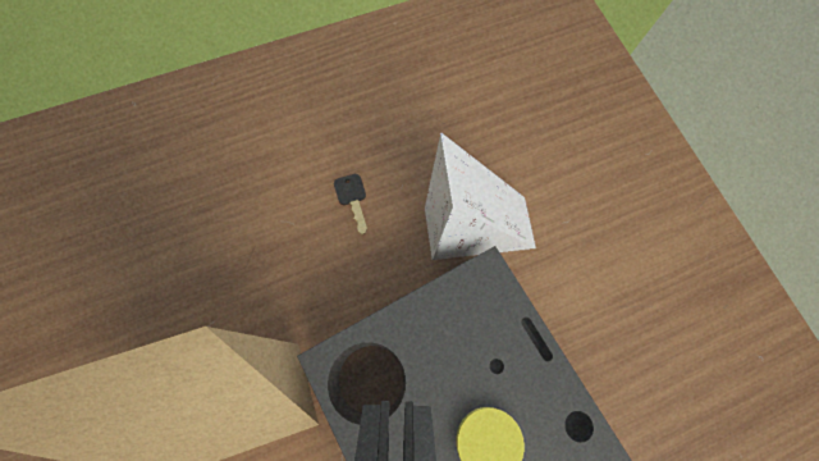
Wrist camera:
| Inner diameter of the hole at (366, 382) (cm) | 4.4 |
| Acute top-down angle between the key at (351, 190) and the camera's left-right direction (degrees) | 72 |
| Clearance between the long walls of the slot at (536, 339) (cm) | 0.6 |
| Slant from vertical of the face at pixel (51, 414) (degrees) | 19 |
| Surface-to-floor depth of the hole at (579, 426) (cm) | 1.6 |
